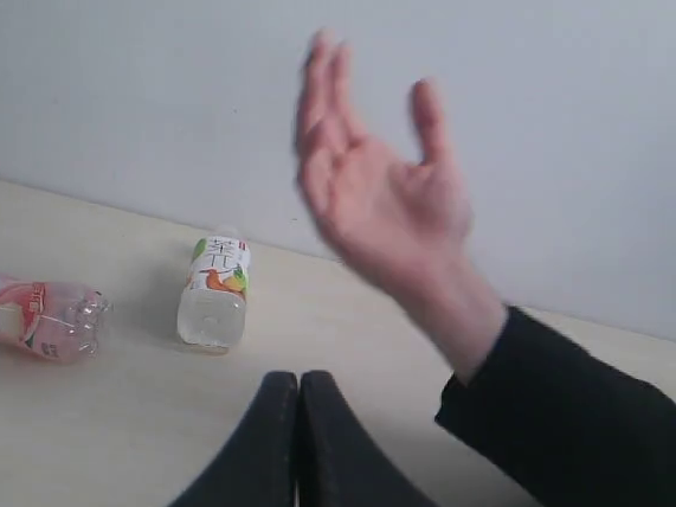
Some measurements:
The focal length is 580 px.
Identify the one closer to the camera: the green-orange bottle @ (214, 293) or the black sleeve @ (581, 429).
the black sleeve
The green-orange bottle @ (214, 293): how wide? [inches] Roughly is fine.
2 inches
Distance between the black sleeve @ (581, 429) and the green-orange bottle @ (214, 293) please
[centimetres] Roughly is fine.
32 centimetres
